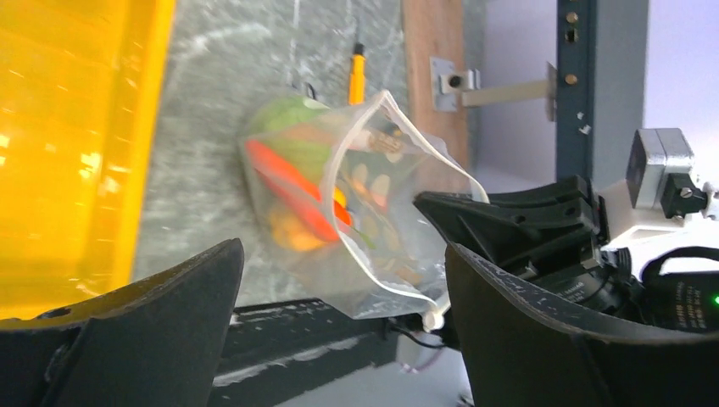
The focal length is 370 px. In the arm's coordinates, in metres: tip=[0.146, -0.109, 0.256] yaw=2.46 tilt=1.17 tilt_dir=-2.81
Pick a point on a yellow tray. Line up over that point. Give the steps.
Yellow tray: pixel (83, 47)
Going straight down, the gripper lands at: (120, 225)
Offset right in the picture ≈ -0.030 m
Offset up in the picture ≈ 0.138 m
Picture right, in the arm's axes = (cos(yaw), sin(yaw)) = (cos(2.46), sin(2.46)) = (-0.777, 0.630)
Picture up, in the arm's axes = (-sin(yaw), cos(yaw)) = (-0.630, -0.777)
Move = offset right × picture right + offset up × picture up = -0.030 × (-0.777, 0.630) + 0.138 × (-0.630, -0.777) = (-0.064, -0.126) m
Target = tip + move = (0.146, -0.109) + (-0.064, -0.126) = (0.082, -0.235) m
Length of the move = √((-0.064)² + (-0.126)²) = 0.141 m
Lined up before the move (within 0.02 m)? 0.141 ≥ 0.02, so no
